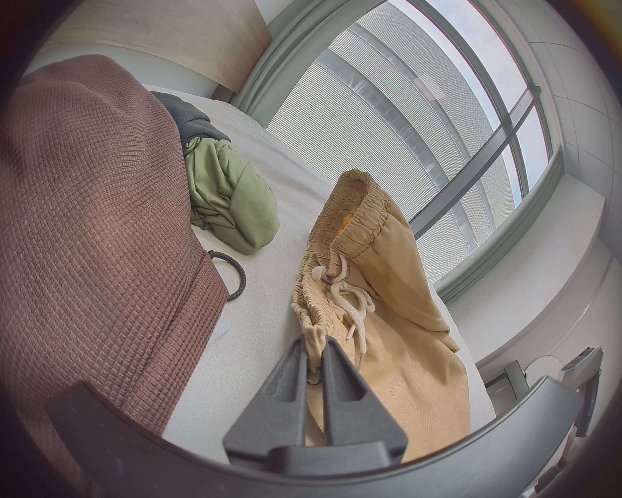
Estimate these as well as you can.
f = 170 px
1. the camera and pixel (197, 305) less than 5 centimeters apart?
No.
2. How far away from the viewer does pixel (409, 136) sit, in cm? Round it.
Around 94 centimeters.
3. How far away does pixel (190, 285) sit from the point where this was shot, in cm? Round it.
Around 8 centimeters.
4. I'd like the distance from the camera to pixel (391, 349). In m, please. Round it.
Around 0.16 meters.
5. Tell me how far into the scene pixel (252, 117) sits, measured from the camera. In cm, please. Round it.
Around 79 centimeters.
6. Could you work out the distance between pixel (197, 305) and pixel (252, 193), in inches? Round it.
Around 4 inches.
